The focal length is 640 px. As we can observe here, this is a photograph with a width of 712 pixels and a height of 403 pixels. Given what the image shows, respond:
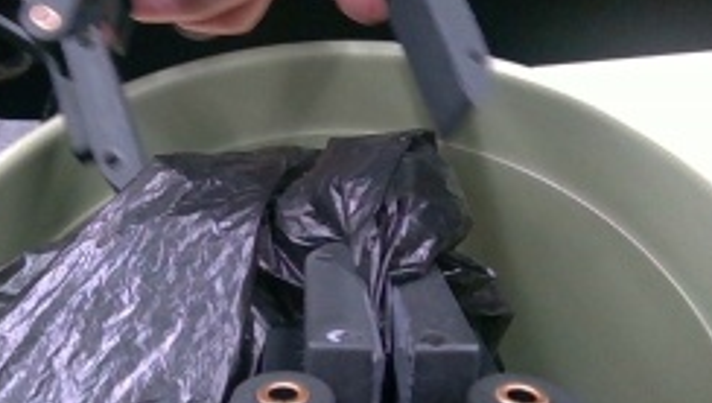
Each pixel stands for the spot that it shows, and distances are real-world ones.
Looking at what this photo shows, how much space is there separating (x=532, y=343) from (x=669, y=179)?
7.8 cm

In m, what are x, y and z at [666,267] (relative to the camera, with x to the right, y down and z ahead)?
(0.086, 0.019, 0.185)

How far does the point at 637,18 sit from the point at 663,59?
0.759 meters

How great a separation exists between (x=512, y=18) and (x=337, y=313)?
3.978ft

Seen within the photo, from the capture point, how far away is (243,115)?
22.1 centimetres

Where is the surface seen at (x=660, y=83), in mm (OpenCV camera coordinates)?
(249, -96, 553)

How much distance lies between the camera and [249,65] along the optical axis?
0.214 metres

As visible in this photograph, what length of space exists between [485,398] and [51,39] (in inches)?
4.61

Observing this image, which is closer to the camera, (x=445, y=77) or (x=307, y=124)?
(x=445, y=77)

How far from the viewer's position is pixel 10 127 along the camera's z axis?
1.506 meters

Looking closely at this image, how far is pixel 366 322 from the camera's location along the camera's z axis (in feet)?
0.260

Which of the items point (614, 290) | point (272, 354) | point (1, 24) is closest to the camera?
point (272, 354)

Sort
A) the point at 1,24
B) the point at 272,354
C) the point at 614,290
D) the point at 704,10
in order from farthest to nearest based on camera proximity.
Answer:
the point at 704,10
the point at 614,290
the point at 1,24
the point at 272,354

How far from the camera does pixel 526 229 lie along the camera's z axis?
0.223 metres

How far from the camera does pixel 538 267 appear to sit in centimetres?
22.4

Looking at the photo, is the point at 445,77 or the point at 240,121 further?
the point at 240,121

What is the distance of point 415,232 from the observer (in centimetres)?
9.8

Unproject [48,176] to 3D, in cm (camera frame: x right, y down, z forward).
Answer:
(-9.3, -0.8, 18.4)

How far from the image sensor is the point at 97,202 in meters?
0.202

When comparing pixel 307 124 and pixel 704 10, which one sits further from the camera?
pixel 704 10

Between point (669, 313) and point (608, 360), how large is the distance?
28mm

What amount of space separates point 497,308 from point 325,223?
0.030 meters

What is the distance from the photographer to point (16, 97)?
4.040ft
